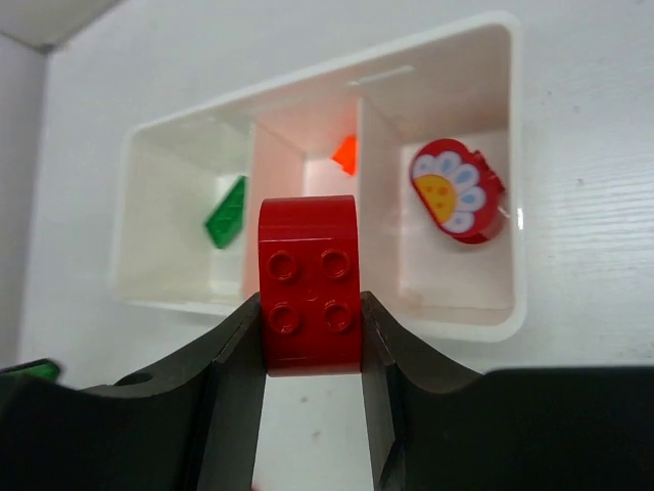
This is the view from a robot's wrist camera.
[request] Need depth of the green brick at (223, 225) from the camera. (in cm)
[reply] 36.7 centimetres
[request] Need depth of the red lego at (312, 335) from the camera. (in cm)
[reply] 12.6 centimetres
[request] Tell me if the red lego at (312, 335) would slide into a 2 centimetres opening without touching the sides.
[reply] nope
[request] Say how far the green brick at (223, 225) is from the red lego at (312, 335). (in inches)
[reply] 10.3 inches
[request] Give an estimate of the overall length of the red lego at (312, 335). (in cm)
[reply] 5.8 centimetres
